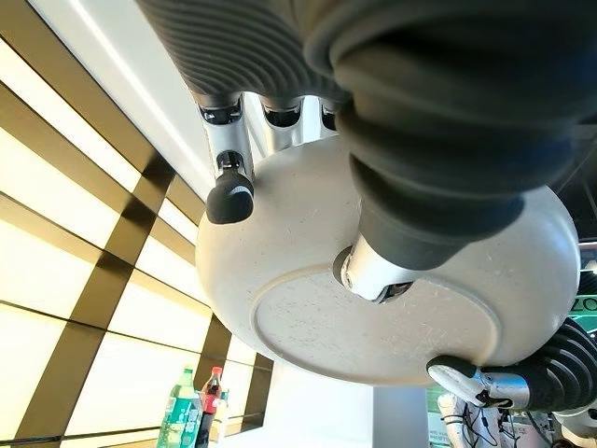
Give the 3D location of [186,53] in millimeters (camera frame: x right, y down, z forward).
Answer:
(-29, -45, 71)

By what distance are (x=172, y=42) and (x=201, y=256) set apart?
0.10 metres

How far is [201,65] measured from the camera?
74 millimetres

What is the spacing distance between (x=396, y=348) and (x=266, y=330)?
0.286 feet

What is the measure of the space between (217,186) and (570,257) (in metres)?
0.16

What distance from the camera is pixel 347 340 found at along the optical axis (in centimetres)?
18.8

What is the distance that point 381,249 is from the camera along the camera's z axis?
0.263 ft

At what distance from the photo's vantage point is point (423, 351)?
0.638 feet

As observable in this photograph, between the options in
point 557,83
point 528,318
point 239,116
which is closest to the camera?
point 557,83

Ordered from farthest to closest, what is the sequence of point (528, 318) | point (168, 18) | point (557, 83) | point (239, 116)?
point (528, 318) > point (239, 116) > point (168, 18) > point (557, 83)

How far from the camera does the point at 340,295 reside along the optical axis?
154 millimetres

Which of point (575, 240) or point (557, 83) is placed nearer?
point (557, 83)

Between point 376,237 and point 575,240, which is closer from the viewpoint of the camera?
point 376,237

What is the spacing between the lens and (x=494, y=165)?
0.05m

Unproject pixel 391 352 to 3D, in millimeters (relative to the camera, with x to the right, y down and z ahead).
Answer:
(58, 75, 198)

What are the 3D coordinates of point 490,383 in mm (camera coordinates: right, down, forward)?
(123, 94, 194)

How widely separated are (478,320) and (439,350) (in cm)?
4.1

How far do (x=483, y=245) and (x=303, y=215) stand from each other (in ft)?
0.27

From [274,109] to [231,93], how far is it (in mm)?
30

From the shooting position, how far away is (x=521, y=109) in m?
0.04

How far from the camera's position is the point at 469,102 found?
42 mm

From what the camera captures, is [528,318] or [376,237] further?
[528,318]

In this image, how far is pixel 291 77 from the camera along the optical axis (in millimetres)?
75
